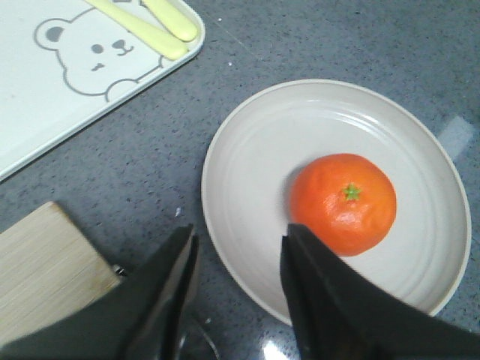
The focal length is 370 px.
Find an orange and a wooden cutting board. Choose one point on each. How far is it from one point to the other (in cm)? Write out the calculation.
Orange: pixel (342, 196), depth ≈ 23.5 cm
Wooden cutting board: pixel (54, 274), depth ≈ 23.1 cm
Offset in the image plane ≈ 18.7 cm
Depth offset = 23.5 − 23.1 = 0.4 cm
Straight-line distance = √(offset in the image plane² + depth offset²) = √(18.7² + 0.4²) = 18.7 cm
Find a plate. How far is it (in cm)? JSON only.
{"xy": [294, 123], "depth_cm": 31.6}
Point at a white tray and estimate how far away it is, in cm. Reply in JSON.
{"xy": [54, 91], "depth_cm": 29.9}
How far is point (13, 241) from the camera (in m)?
0.24
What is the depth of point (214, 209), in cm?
26.5
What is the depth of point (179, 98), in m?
0.32
